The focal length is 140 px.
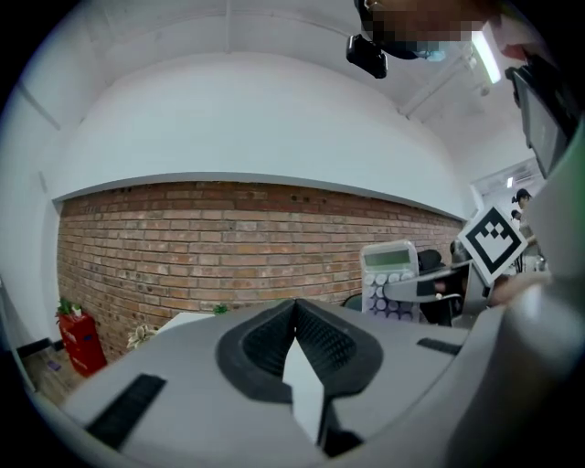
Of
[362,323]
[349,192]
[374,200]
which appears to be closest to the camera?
[362,323]

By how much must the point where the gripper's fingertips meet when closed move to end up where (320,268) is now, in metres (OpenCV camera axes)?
(0.140, 0.144, 0.639)

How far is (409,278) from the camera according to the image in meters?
0.155

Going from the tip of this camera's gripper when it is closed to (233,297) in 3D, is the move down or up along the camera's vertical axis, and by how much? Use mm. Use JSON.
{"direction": "down", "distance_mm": 267}

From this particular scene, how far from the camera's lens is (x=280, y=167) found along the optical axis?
2.063ft

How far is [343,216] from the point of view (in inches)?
33.04

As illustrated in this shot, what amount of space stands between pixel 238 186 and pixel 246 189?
0.169ft

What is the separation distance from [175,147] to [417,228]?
6.200ft

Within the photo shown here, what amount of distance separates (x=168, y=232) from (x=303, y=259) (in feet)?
2.422

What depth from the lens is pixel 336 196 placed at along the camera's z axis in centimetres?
84.9

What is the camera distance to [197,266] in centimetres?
59.6

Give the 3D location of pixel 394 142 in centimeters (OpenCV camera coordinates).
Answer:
(93.3, -84.6, 97.3)

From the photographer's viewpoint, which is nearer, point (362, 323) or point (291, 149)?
point (362, 323)

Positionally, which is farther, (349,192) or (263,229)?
(349,192)

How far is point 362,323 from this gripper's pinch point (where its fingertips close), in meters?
0.056

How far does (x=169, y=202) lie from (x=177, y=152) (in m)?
0.273

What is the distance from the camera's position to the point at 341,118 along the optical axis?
2.698 feet

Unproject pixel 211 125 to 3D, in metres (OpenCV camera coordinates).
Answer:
(-0.447, -0.586, 0.571)

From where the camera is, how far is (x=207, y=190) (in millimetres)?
662

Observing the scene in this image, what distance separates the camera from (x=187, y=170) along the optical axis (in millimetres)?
515

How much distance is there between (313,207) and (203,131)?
754 millimetres

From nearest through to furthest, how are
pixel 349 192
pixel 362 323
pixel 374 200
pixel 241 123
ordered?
pixel 362 323 → pixel 241 123 → pixel 349 192 → pixel 374 200

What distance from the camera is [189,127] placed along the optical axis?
538 millimetres

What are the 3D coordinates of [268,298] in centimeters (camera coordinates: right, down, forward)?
(-13.0, 33.3, 65.7)

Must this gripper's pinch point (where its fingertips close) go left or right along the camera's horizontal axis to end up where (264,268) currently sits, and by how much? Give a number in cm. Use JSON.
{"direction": "left", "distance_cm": 15.6}

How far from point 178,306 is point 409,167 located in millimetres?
1941

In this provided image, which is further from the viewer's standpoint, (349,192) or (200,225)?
(349,192)
